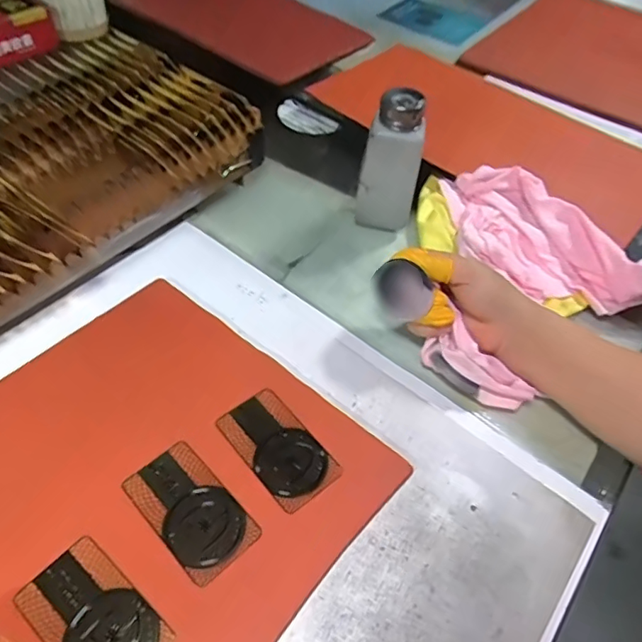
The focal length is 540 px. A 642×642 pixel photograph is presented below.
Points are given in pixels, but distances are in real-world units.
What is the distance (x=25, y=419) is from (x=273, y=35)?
2.413ft

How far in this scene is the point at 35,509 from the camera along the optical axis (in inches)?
13.25

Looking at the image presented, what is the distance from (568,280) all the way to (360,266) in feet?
0.642

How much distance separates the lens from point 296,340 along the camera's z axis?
0.450 m

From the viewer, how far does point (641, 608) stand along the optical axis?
1.098 m

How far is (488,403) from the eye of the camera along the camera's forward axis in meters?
0.426

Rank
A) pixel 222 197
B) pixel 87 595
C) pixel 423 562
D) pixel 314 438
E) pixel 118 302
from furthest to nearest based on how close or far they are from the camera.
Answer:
pixel 222 197
pixel 118 302
pixel 314 438
pixel 423 562
pixel 87 595

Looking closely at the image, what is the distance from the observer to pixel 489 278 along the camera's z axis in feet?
1.339

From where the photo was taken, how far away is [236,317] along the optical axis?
461 mm

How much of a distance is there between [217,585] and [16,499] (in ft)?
0.455

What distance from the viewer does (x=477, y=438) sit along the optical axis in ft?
1.328

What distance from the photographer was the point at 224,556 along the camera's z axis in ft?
1.072

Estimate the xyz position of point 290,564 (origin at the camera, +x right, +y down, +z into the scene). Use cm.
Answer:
(-1.8, 14.7, 32.8)

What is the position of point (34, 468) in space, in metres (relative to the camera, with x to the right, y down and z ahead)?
(-0.186, 0.096, 0.353)

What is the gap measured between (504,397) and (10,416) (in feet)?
1.179

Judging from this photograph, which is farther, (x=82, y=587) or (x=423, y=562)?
(x=423, y=562)

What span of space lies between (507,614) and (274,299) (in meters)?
0.291

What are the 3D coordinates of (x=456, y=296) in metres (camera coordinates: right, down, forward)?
(0.105, -0.019, 0.422)

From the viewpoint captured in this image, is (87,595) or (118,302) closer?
(87,595)

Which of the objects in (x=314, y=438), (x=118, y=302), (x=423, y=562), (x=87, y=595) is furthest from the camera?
(x=118, y=302)

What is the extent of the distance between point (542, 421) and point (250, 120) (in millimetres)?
377

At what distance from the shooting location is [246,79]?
700 millimetres

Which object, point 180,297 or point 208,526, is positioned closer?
point 208,526
